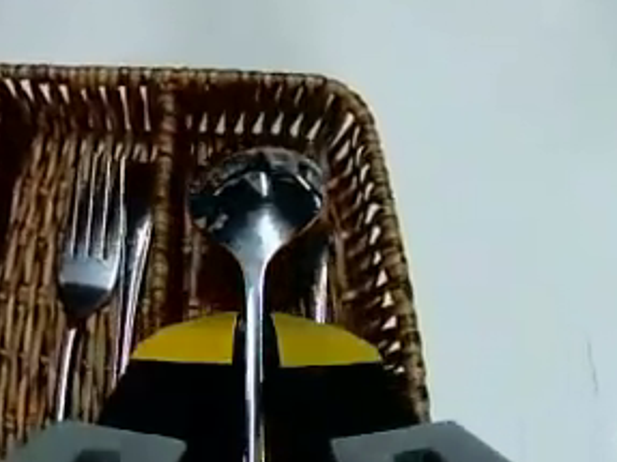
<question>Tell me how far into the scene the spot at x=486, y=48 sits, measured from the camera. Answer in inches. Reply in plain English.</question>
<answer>The spot at x=486, y=48 appears at a camera distance of 12.1 inches.</answer>
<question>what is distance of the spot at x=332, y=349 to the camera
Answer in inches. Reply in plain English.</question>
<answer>The spot at x=332, y=349 lies at roughly 3.9 inches from the camera.</answer>
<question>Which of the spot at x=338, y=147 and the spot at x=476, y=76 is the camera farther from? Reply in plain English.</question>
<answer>In this photo, of the spot at x=338, y=147 and the spot at x=476, y=76, the more distant one is the spot at x=476, y=76.</answer>
